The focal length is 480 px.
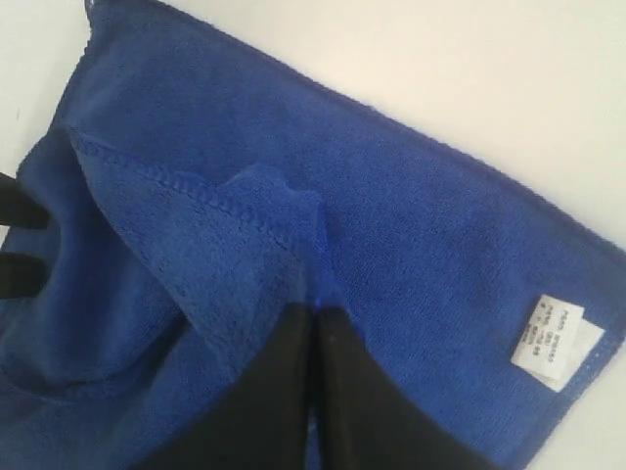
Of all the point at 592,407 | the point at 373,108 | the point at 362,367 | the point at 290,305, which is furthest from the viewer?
the point at 373,108

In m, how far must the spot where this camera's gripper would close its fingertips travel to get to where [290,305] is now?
0.012

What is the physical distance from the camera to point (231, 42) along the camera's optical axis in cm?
23.1

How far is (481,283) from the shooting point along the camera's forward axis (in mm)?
170

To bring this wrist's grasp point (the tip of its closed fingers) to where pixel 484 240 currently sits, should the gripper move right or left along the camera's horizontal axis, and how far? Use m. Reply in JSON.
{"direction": "right", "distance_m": 0.062}

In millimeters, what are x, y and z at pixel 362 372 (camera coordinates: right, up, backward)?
(9, -28, -85)

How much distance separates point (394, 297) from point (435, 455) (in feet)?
0.398

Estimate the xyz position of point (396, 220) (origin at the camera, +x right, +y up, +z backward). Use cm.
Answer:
(3.3, -0.3, -18.6)

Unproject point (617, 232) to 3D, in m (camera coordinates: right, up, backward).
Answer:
(0.097, -0.006, -0.154)

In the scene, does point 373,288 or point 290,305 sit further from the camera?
point 373,288

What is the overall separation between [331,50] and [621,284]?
139 millimetres

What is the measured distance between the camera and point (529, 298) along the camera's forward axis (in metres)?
0.164

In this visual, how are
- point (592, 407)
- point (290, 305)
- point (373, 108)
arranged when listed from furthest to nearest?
point (373, 108) > point (592, 407) > point (290, 305)

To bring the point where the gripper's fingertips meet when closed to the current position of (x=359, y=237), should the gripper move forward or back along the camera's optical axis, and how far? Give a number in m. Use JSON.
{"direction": "forward", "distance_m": 0.071}

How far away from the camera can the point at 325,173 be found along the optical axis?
20.2 centimetres

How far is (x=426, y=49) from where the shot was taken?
18.7 centimetres

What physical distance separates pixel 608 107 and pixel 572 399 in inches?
3.73

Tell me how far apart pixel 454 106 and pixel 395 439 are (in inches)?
5.57

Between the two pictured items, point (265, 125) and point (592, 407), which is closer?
point (592, 407)

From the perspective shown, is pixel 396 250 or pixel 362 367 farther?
pixel 396 250

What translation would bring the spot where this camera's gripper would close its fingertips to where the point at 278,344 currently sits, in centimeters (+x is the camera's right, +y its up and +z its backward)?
(-0.6, 0.6, 2.6)

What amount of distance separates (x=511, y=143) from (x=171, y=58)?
0.170m

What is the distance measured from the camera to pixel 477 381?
168mm

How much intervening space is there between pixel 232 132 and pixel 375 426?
0.177 metres

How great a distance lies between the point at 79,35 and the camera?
285mm

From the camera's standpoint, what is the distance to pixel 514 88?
17.2 cm

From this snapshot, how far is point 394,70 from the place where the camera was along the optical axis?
19.3cm
